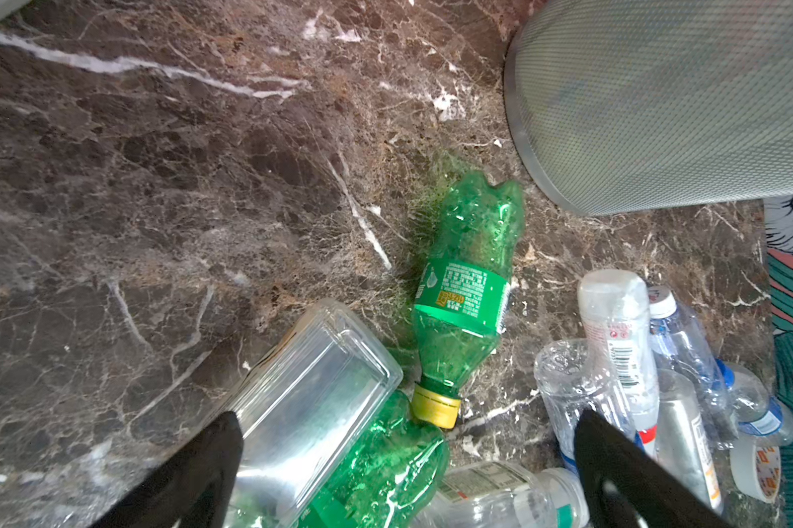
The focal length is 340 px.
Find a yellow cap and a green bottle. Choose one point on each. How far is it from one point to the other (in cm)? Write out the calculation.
Yellow cap: at (432, 407), depth ~ 21.1 cm
Green bottle: at (463, 290), depth ~ 21.4 cm
Offset across the image ~ 7.0 cm
Depth offset = 21.4 - 21.1 = 0.3 cm
Straight-line distance = sqrt(offset across the image**2 + depth offset**2) = sqrt(7.0**2 + 0.3**2) = 7.0 cm
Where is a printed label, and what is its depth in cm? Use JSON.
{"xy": [470, 482], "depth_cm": 22.6}
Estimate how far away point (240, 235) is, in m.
0.207
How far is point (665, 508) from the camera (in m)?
0.064
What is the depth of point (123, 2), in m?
0.191
